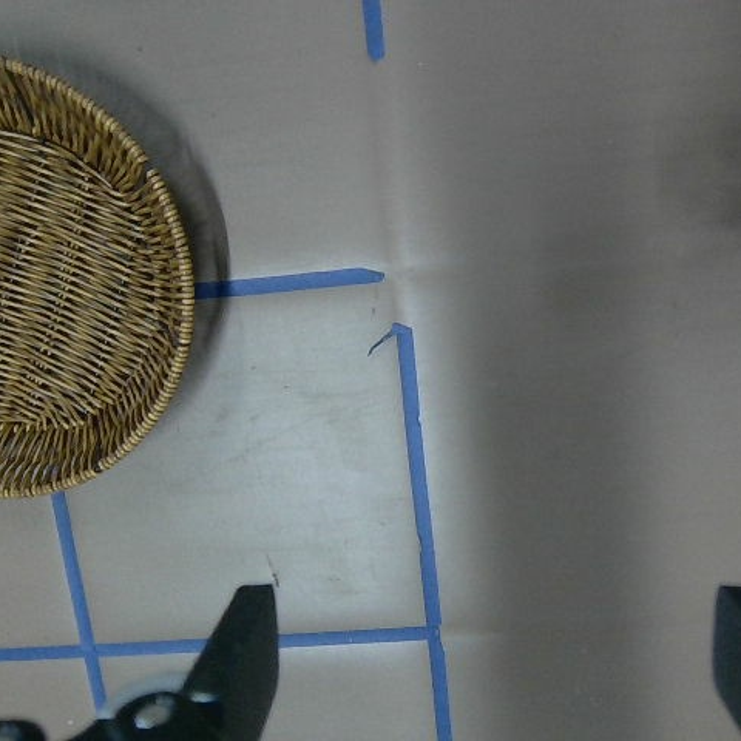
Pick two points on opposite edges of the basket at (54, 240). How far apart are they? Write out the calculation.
Actual size ≈ 22.5 cm
Edges: (58, 81), (58, 490)
Size in the image = 490 - 81 = 409 px
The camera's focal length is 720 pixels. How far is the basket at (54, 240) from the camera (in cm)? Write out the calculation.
Distance = focal length * actual size / size in the image = 720 * 22.5 / 409 = 39.6 cm
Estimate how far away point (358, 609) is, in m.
0.47
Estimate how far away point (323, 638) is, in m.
0.48
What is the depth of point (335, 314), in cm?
43.1
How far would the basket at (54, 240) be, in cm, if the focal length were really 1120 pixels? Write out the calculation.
Distance = focal length * actual size / size in the image = 1120 * 22.5 / 409 = 61.6 cm
